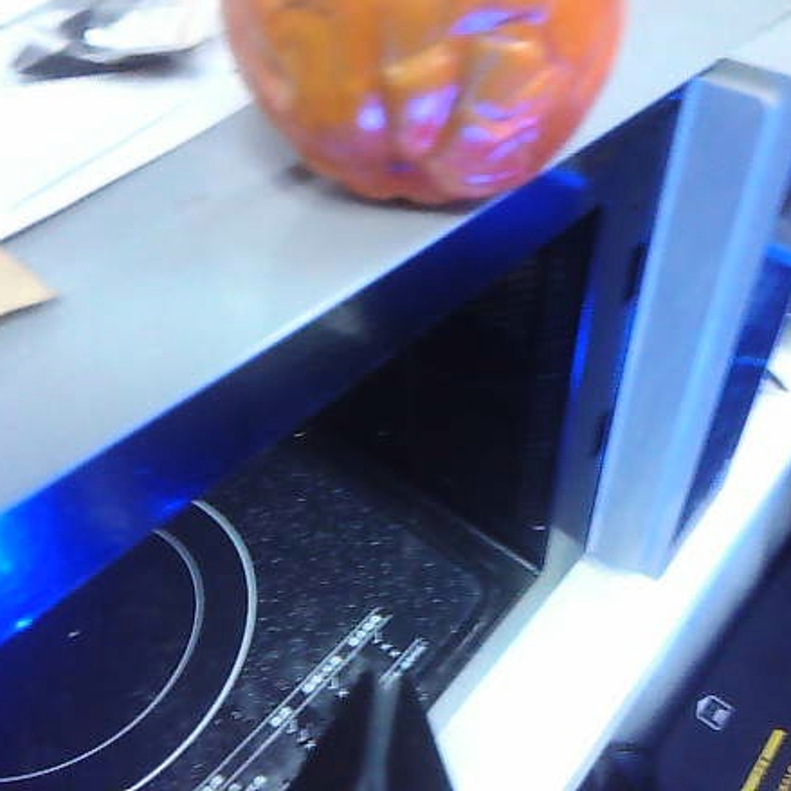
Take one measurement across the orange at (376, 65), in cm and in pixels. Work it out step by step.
Physical span ≈ 6.7 cm
Endpoints: (238, 65), (611, 65)
Span in the image = 611 − 238 = 373 px
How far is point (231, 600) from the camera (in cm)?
34.4
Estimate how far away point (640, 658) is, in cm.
36.3
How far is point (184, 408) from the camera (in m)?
0.126
